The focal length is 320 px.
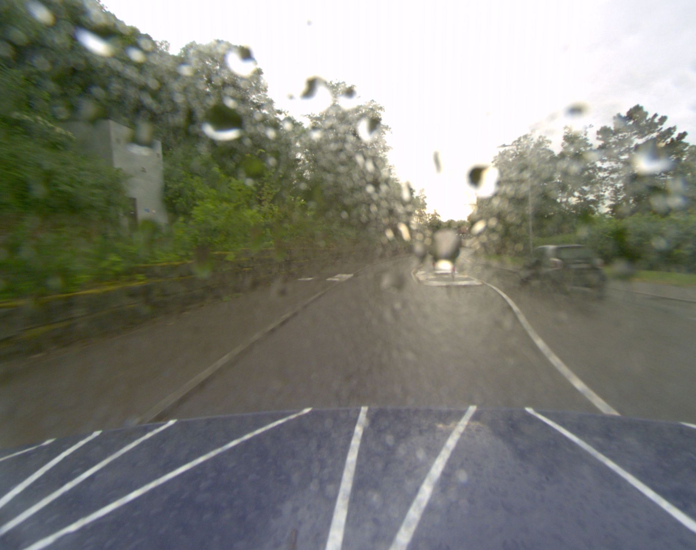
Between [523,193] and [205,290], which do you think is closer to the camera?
[205,290]

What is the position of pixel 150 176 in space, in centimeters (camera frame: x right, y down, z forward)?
(-1176, -594, 1941)

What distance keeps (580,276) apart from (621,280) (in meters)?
0.95

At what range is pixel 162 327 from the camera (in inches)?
270

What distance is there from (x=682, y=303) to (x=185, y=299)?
1230 centimetres

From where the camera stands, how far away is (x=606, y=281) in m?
8.00

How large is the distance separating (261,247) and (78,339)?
28.8 feet

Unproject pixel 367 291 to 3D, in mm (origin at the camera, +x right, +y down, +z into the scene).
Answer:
(788, 581, 12467)

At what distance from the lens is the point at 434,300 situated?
989 centimetres

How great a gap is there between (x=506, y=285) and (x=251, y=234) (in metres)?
10.9

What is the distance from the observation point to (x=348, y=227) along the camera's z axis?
3570 cm

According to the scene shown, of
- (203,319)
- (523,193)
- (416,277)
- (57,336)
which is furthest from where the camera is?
(523,193)

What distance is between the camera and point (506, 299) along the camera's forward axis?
9.63 m

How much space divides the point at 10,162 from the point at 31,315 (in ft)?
32.3

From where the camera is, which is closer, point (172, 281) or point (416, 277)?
point (172, 281)

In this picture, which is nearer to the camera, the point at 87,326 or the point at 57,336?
the point at 57,336

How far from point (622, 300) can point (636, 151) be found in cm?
4336

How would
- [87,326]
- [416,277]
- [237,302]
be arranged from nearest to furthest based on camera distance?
[87,326], [237,302], [416,277]

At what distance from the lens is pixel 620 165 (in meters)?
37.5

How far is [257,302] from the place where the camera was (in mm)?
9923

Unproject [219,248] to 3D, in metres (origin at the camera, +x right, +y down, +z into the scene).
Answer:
(-4.38, -0.94, 11.26)

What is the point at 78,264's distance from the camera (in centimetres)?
588

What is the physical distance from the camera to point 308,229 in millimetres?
22016
